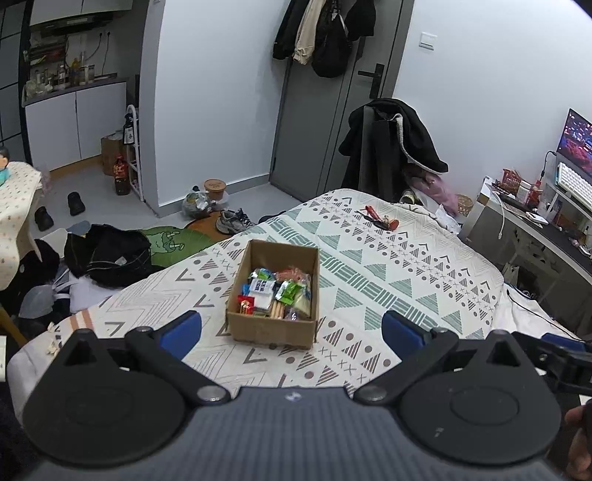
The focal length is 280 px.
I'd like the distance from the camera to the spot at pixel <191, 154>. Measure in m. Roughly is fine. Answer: Roughly 1.43 meters.
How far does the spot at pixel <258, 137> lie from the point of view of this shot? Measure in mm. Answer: Roughly 1739 millimeters.
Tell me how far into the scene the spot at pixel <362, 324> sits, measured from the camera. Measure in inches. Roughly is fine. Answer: Roughly 21 inches.
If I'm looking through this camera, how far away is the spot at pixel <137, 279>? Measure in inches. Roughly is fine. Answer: Roughly 37 inches.
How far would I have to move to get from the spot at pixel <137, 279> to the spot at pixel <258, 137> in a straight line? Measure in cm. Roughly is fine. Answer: Roughly 123 centimeters.
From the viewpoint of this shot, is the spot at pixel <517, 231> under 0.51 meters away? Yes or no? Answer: No.
